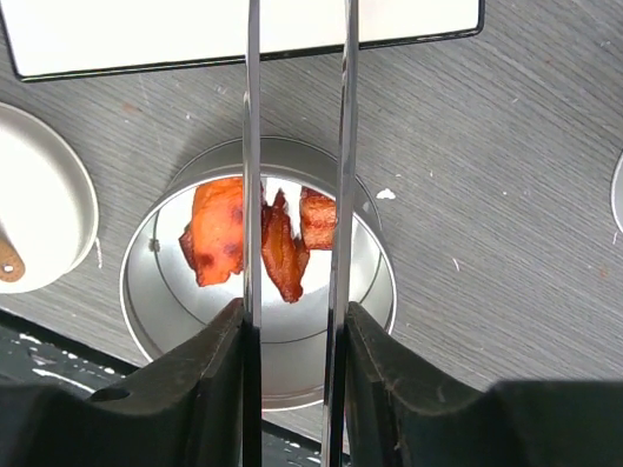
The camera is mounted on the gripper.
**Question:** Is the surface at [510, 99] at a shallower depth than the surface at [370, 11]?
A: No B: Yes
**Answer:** A: No

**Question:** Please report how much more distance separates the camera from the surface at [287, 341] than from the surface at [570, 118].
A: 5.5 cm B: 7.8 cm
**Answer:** A: 5.5 cm

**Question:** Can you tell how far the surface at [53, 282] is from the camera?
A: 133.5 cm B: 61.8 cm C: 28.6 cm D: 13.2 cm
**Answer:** C: 28.6 cm

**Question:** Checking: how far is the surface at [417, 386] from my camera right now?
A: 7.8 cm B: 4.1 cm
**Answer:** A: 7.8 cm

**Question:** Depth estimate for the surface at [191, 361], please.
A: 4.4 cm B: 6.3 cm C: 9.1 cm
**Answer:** C: 9.1 cm

